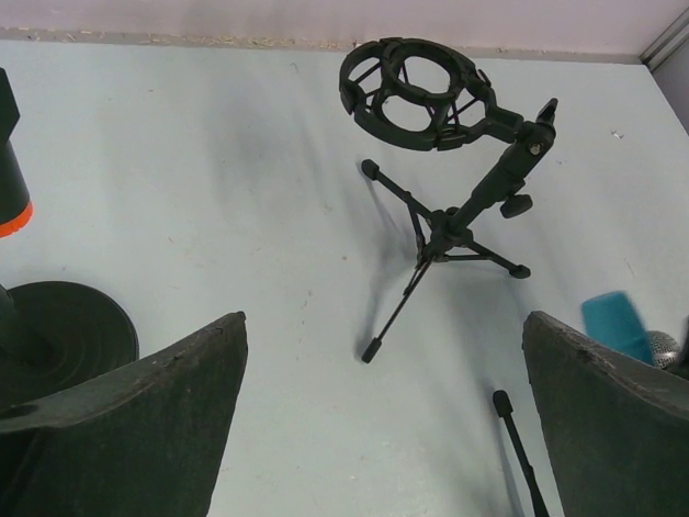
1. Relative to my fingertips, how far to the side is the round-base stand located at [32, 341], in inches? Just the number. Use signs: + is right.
-8
